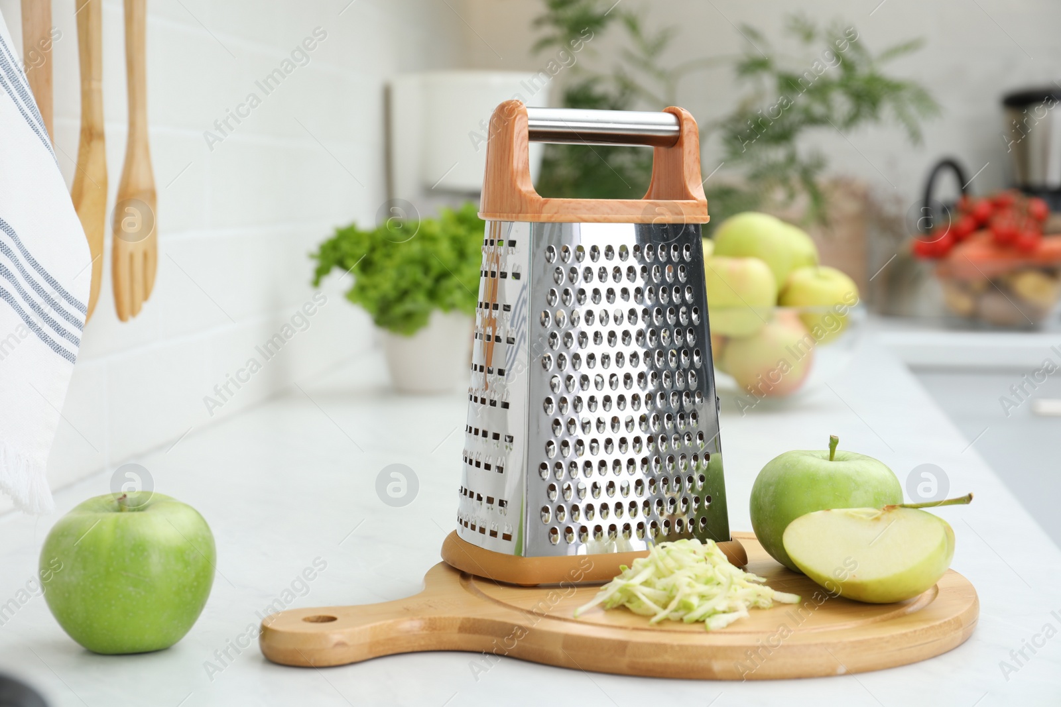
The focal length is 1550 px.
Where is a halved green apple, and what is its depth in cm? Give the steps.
Pixel: (873, 549)
Opposite edges: (786, 549), (952, 551)
Size in pixels = √((952 - 786)² + (551 - 549)²) = 166 px
Real size ≈ 7.7 cm
Depth = focal length × real size / size in pixels = 1550 × 7.7 / 166 = 71.9 cm
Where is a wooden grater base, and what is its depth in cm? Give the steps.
Pixel: (553, 565)
Opposite edges: (447, 563), (746, 561)
Size in pixels = √((746 - 447)² + (563 - 561)²) = 299 px
Real size ≈ 14.4 cm
Depth = focal length × real size / size in pixels = 1550 × 14.4 / 299 = 74.6 cm
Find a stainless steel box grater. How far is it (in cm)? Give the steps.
Pixel: (588, 360)
Opposite edges: (562, 577), (601, 114)
Size in pixels = √((601 - 562)² + (577 - 114)²) = 465 px
Real size ≈ 22.8 cm
Depth = focal length × real size / size in pixels = 1550 × 22.8 / 465 = 76.0 cm
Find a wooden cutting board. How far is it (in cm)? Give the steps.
Pixel: (630, 634)
Opposite edges: (264, 629), (970, 629)
Size in pixels = 970 - 264 = 706 px
Real size ≈ 31.7 cm
Depth = focal length × real size / size in pixels = 1550 × 31.7 / 706 = 69.6 cm
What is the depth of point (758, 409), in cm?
128.9
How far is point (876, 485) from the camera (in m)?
0.757
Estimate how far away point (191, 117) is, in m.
1.139
